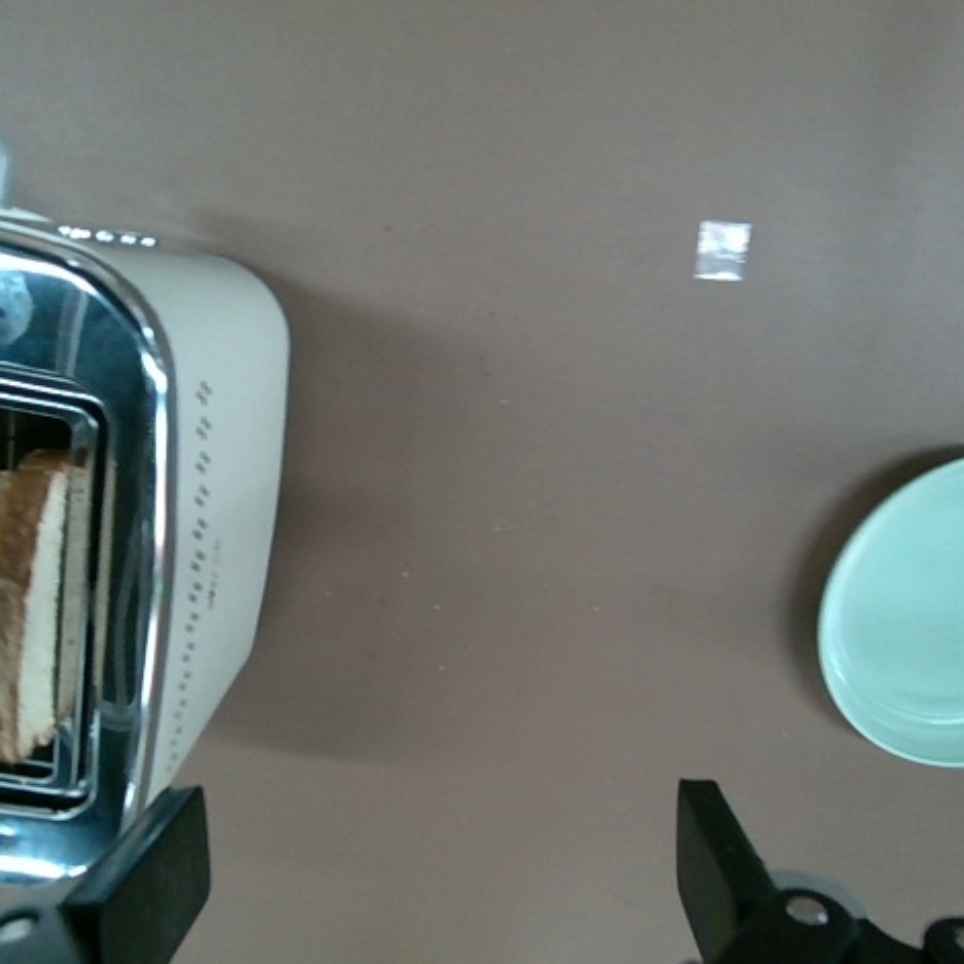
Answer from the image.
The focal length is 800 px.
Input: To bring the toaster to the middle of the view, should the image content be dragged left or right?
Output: right
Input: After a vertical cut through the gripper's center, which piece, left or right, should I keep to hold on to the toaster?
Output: left
